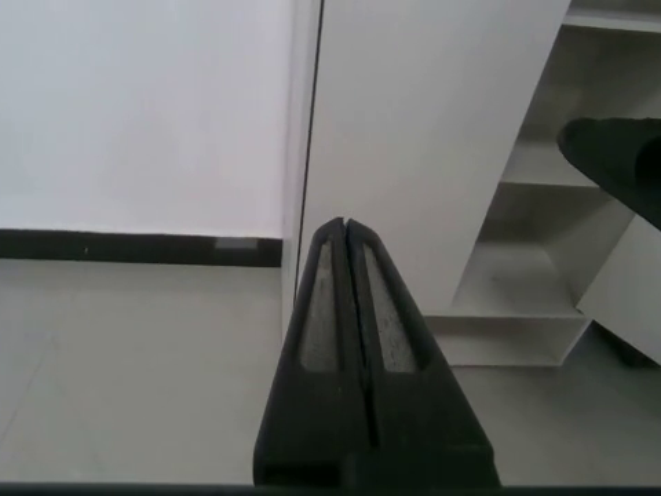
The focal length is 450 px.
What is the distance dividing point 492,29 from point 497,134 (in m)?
0.112

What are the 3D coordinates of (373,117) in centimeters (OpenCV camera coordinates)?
(4.4, -13.8, 47.8)

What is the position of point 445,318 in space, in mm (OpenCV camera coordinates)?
(206, 129, 824)

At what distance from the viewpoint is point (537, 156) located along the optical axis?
27.00 inches

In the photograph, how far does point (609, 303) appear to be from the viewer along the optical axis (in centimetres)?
67.7

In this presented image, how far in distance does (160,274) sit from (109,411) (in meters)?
0.261

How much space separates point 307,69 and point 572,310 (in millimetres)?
564

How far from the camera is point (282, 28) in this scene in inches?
25.38

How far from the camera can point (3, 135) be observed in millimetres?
672

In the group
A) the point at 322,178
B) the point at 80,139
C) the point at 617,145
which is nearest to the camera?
the point at 617,145

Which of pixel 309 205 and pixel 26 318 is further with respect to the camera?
pixel 26 318

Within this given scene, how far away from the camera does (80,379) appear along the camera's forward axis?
0.644 m

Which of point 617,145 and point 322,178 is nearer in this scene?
point 617,145

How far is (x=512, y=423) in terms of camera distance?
2.343ft

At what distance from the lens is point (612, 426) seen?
0.735 m

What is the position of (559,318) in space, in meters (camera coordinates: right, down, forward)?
(0.395, 0.123, 0.792)

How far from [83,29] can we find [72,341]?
0.469 metres

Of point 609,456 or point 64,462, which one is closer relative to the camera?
point 64,462

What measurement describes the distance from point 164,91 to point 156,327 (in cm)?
37.8

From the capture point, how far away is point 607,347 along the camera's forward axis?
2.763 ft

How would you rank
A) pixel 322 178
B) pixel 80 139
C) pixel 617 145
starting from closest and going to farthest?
pixel 617 145
pixel 322 178
pixel 80 139

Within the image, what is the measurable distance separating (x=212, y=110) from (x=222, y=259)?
0.912ft

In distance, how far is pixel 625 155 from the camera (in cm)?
33.4
